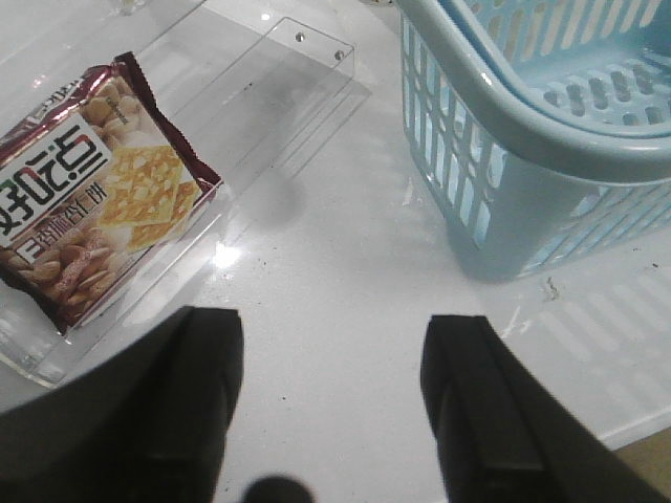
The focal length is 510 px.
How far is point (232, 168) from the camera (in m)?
0.428
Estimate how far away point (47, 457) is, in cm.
6.3
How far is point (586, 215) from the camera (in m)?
0.273
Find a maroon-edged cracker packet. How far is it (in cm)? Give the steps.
Location: (103, 182)
Opposite edges: (25, 118), (144, 256)
Apparent span = √((144 − 25)² + (256 − 118)²) = 182 px
Physical span ≈ 11.2 cm
Distance from the camera = focal length × physical span ÷ apparent span = 510 × 11.2 ÷ 182 = 31.4 cm
